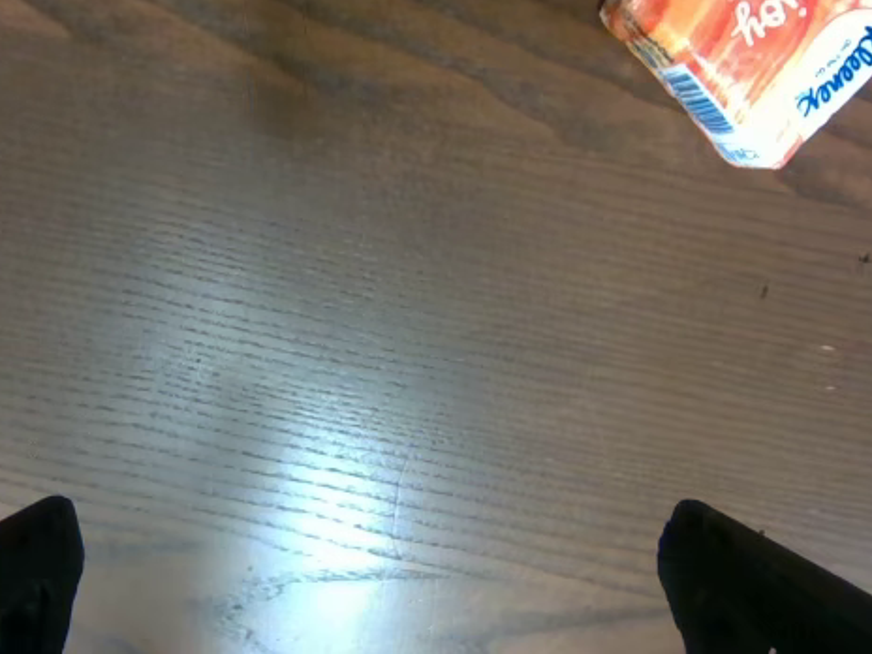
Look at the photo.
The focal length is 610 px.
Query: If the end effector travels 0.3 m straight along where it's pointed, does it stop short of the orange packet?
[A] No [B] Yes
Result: [A] No
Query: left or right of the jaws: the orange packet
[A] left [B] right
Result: [B] right
